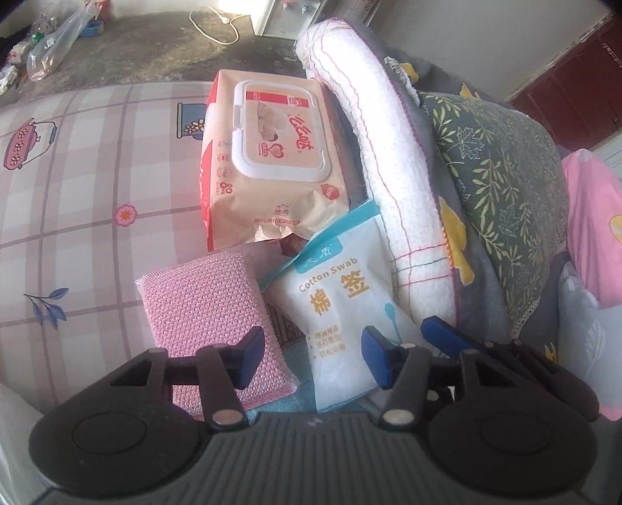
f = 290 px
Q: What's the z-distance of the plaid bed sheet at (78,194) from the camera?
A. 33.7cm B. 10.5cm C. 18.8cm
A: C
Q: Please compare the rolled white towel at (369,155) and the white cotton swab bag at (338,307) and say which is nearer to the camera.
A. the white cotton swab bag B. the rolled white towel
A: A
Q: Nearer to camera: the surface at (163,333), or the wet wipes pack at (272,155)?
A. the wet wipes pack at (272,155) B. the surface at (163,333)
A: B
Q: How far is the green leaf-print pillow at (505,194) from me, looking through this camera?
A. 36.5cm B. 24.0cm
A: B
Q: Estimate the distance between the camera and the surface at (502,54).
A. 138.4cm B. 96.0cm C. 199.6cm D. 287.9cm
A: A
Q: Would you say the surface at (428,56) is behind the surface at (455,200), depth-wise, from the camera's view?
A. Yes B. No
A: A
